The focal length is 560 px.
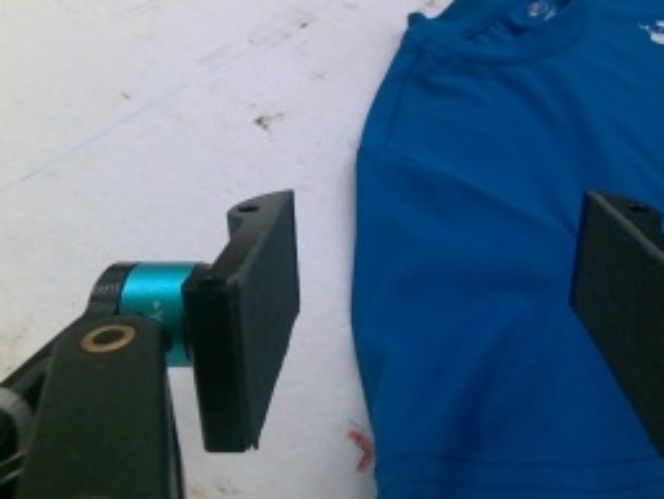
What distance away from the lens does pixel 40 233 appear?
0.198 m

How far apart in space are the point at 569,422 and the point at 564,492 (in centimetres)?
2.1

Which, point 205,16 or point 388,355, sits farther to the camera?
point 205,16

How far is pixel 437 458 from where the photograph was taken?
0.158 metres

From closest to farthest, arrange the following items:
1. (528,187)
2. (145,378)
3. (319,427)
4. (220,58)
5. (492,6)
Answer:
(145,378) < (319,427) < (528,187) < (220,58) < (492,6)

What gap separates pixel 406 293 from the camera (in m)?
0.189

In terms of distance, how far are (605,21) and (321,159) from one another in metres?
0.199

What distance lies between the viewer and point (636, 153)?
23.7cm

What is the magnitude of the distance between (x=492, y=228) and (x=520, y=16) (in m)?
0.152

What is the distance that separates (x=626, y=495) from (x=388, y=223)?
0.113m

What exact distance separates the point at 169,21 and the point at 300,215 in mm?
137

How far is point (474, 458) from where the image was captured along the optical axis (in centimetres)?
15.9

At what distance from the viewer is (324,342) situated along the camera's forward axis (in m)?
0.179

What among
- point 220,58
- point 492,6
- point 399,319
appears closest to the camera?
point 399,319

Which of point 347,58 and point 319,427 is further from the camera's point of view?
point 347,58

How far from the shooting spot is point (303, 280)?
0.192 metres

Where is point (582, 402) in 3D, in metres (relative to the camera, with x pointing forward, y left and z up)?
(0.170, -0.079, -0.048)

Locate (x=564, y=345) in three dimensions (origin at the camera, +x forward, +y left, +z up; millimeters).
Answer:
(181, -77, -32)

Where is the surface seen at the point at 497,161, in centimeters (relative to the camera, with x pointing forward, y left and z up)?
(22.7, -6.9, 3.7)

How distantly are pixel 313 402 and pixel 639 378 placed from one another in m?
0.103

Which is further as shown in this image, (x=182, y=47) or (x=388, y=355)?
(x=182, y=47)

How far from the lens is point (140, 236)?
0.655 ft

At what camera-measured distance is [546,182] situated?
0.223 meters
